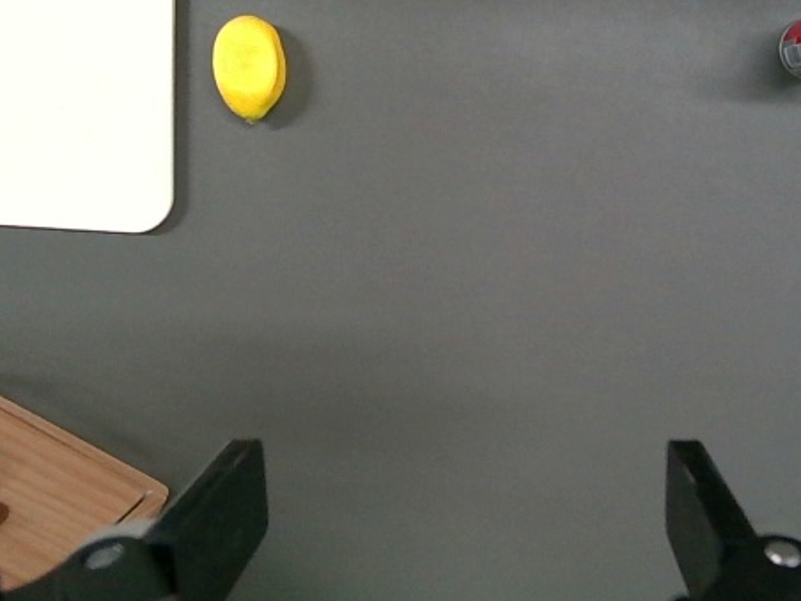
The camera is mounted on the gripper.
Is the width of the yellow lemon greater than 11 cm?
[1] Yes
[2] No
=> [2] No
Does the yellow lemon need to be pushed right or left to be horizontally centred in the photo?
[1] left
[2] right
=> [2] right
